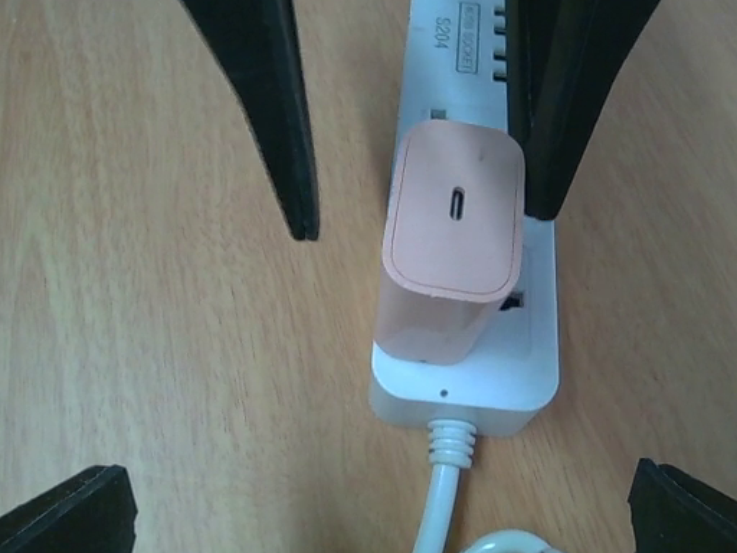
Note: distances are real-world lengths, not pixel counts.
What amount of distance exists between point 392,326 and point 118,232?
116mm

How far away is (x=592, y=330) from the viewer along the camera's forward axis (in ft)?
0.598

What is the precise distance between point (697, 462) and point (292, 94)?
15.6 cm

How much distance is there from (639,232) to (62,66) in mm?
230

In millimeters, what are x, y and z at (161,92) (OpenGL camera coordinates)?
(-81, 71, -223)

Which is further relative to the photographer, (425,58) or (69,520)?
(425,58)

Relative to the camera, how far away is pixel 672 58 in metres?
0.237

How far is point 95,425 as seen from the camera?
16.6 centimetres

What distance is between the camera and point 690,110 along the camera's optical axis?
0.738 feet

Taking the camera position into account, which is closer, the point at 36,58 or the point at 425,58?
the point at 425,58

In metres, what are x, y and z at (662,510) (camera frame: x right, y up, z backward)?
(0.044, -0.035, -0.082)

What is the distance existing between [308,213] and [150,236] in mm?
102

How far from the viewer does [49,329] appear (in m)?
0.179

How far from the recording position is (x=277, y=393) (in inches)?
6.75

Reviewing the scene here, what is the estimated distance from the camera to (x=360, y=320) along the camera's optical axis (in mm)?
183

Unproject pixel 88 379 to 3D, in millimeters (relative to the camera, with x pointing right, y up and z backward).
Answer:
(-86, -32, -172)

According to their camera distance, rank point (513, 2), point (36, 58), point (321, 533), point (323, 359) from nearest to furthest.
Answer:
point (513, 2) < point (321, 533) < point (323, 359) < point (36, 58)

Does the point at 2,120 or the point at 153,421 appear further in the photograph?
the point at 2,120

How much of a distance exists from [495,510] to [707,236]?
0.124 meters

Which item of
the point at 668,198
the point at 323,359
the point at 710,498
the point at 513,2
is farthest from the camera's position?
the point at 668,198

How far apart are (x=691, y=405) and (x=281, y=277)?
0.136 meters

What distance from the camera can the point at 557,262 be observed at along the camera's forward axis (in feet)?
0.634

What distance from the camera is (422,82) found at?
0.188m
